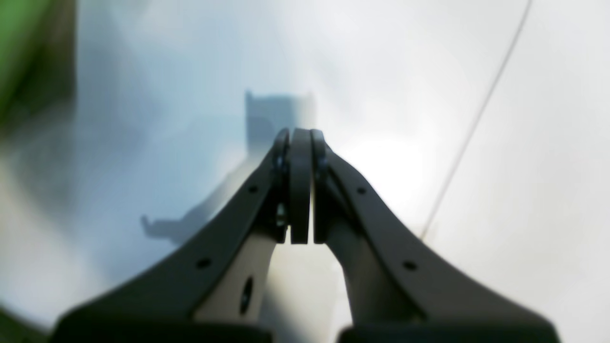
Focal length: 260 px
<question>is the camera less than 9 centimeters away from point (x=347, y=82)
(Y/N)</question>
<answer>N</answer>
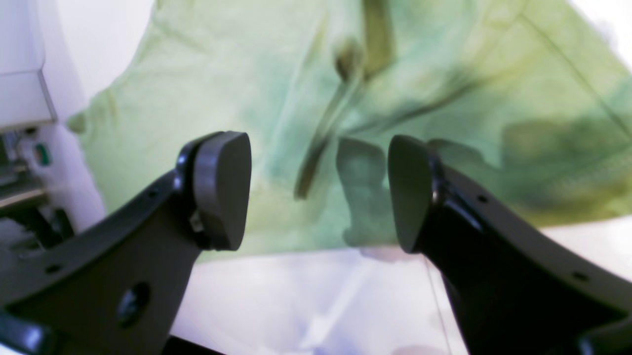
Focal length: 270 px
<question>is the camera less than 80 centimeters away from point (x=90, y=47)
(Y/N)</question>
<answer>Y</answer>
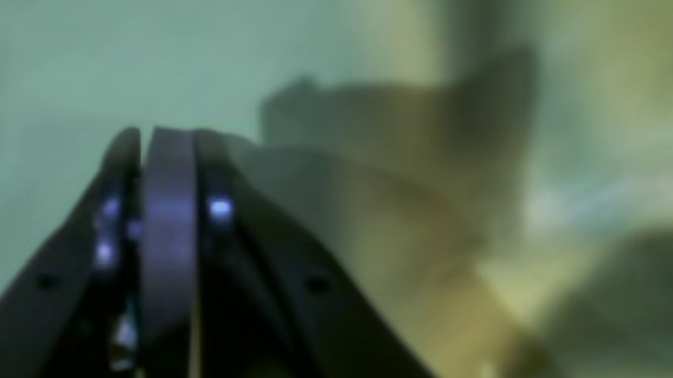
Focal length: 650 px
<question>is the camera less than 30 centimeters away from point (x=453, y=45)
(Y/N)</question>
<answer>Y</answer>
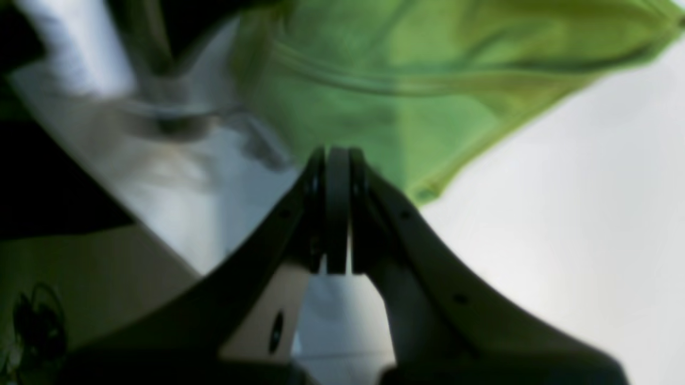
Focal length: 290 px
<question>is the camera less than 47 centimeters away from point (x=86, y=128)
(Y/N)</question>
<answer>Y</answer>
